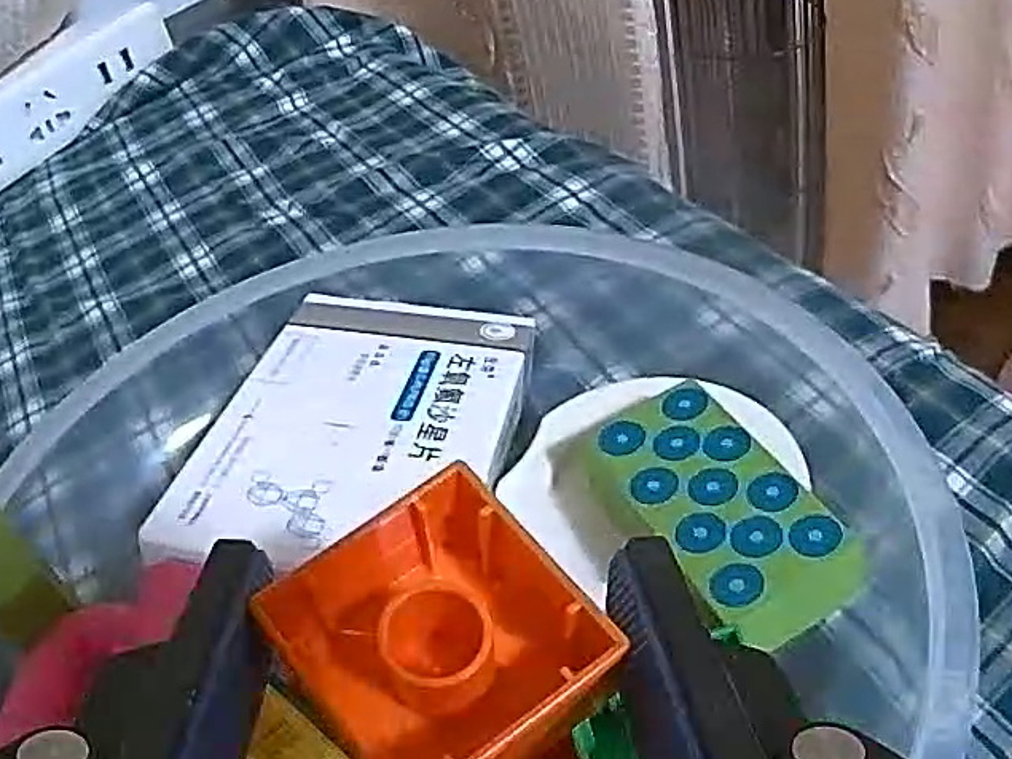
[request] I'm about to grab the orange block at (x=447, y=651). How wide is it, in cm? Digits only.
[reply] 3.1
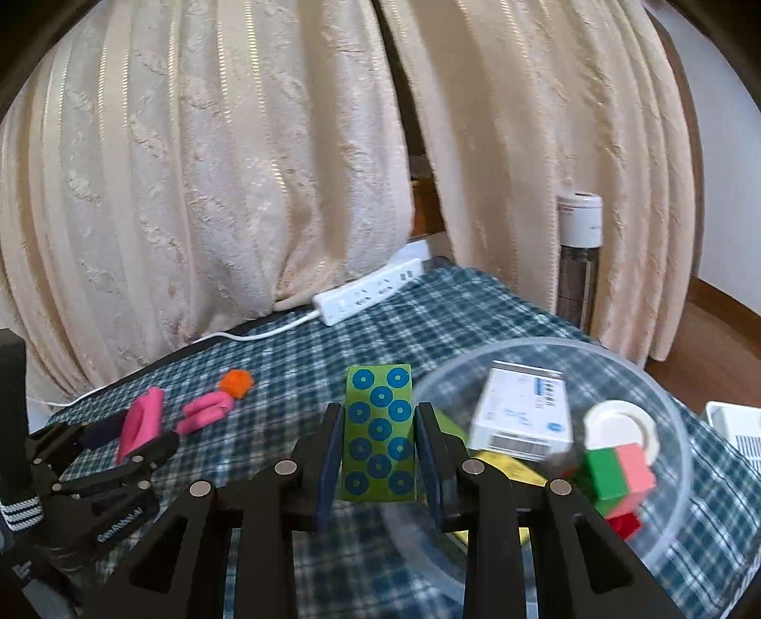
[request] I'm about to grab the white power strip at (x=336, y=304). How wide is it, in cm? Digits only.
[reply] 4.6
